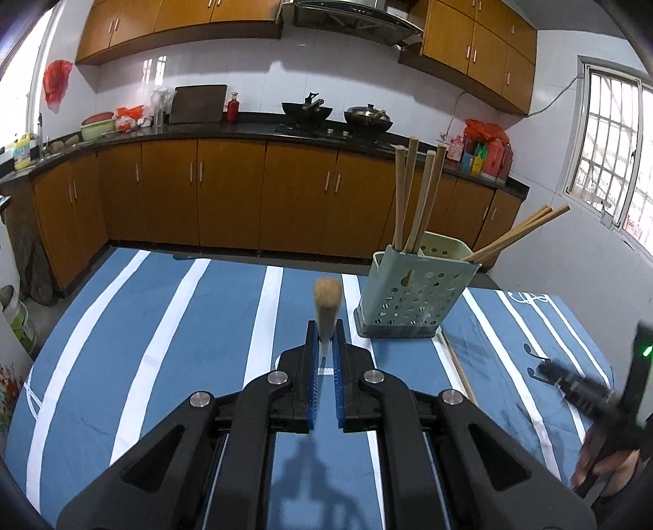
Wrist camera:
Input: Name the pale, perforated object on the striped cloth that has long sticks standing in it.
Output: plastic basket
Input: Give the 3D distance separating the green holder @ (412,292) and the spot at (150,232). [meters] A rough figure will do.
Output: Roughly 1.6m
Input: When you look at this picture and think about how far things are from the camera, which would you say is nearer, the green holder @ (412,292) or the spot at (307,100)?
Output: The green holder @ (412,292)
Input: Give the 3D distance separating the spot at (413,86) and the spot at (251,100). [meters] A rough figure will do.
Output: Roughly 1.2m
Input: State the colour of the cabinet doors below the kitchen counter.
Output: brown
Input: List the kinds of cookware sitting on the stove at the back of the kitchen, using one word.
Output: pans
